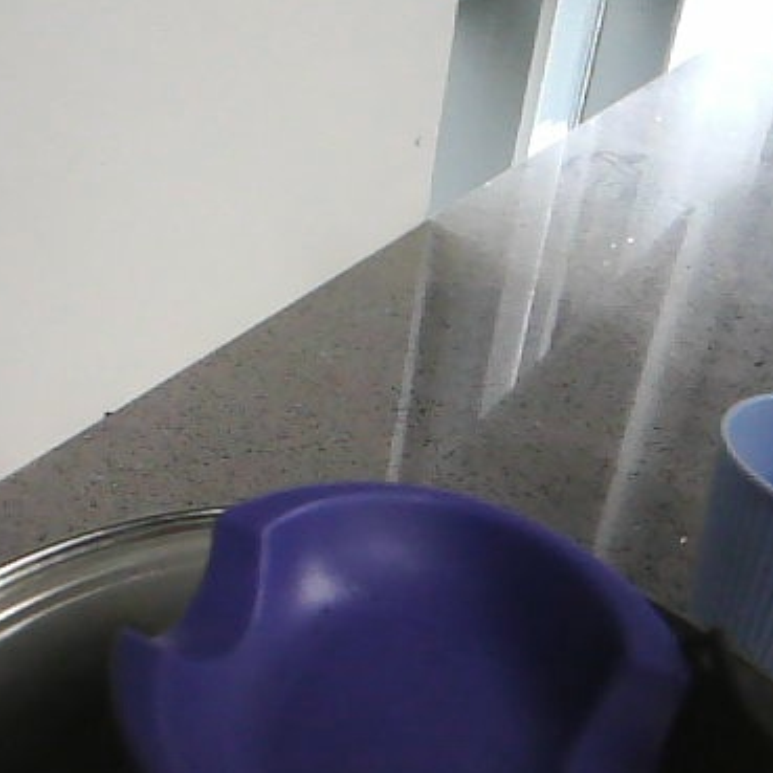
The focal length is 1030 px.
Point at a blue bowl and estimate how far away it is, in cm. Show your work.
Position in the image: (401, 713)
Edge pixels: (114, 681), (661, 747)
Size in pixels = √((661 − 114)² + (747 − 681)²) = 551 px
Real size ≈ 5.8 cm
Distance = focal length × real size / size in pixels = 1030 × 5.8 / 551 = 10.8 cm
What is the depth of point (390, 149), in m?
0.68
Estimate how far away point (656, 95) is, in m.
1.18
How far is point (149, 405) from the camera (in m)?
0.53
